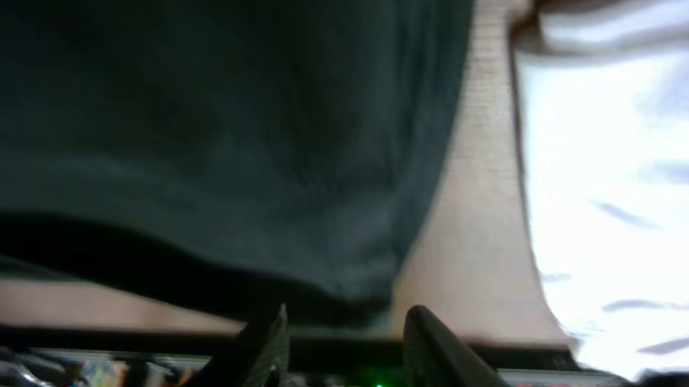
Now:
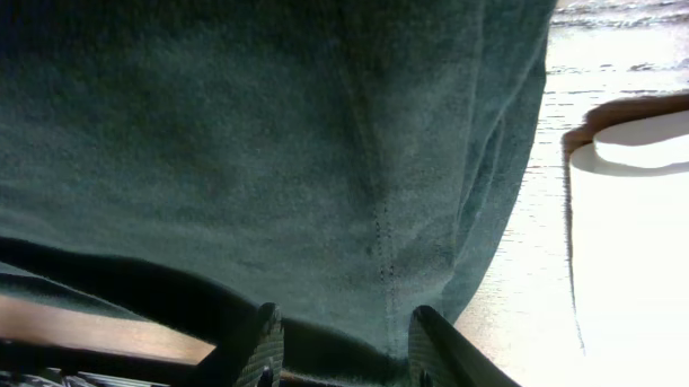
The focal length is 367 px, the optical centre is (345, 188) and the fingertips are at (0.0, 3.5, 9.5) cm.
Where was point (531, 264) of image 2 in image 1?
[481, 185]
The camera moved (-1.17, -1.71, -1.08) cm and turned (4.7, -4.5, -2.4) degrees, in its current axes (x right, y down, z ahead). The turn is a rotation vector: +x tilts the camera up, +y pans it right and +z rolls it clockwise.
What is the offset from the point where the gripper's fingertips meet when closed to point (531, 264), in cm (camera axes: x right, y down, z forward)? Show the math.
Match in image 1: (481, 185)
Lens distortion: small
Corrected for the turn = (481, 185) rotated by (-4.7, 4.5, 2.4) degrees = (515, 222)
Parallax in y = 222 - 264 = -42 px
Pixels from centre = 222 - 188 = 34 px
Depth = (focal length · move down - pixels from centre · move ahead) / parallax = (367 · (-1.71) - 34 · (-1.08)) / (-42) = (-627.57 - (-36.72)) / (-42) = -590.85 / (-42) = 14.1 cm
Right of the camera = (x - centre x) · depth / focal length = (531 - 345) · 14.1 / 367 = 7.1 cm
Down from the camera = (y - centre y) · depth / focal length = (264 - 188) · 14.1 / 367 = 2.9 cm
From the fingertips = (right, down, depth) - fingertips = (7.1, 2.9, 14.1) - (0.0, 3.5, 9.5) = (7.1, -0.6, 4.6) cm
Between the fingers? no
